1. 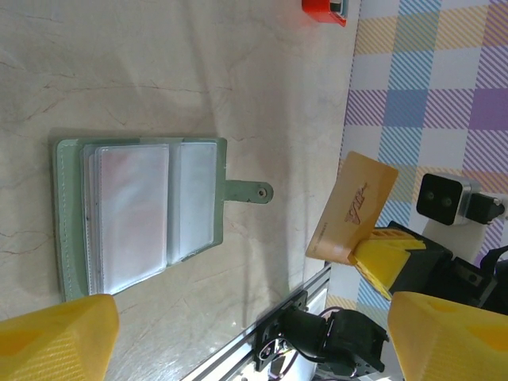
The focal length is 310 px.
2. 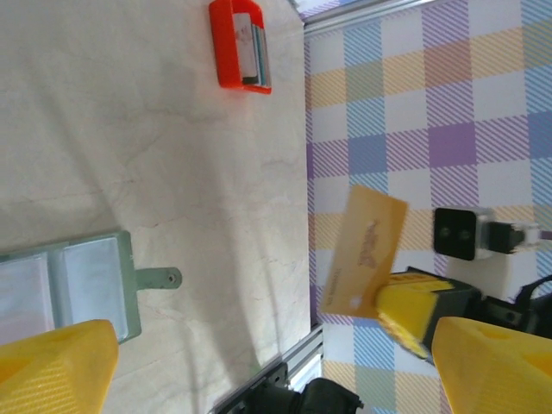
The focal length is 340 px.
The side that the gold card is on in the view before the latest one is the right.
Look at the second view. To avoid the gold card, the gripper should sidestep left.
